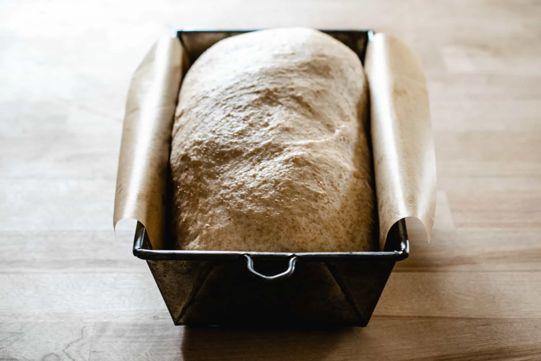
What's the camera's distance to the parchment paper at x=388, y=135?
About 40.8 centimetres from the camera.
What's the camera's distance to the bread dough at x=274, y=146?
About 38.6 centimetres from the camera.
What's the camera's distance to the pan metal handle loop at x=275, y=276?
About 33.0 centimetres from the camera.
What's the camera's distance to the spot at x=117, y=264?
About 44.8 centimetres from the camera.
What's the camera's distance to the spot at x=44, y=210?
About 47.6 centimetres from the camera.
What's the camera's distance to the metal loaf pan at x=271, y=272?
About 35.1 centimetres from the camera.
